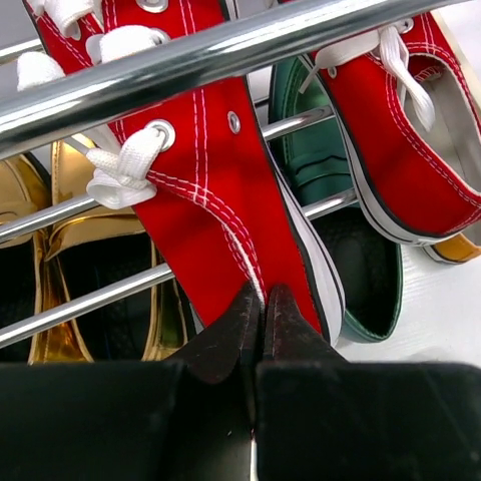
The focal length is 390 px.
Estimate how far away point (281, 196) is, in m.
0.152
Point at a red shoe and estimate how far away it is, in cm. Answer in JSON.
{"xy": [428, 177], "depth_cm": 17.7}
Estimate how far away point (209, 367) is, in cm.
7.2
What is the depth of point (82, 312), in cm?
21.7
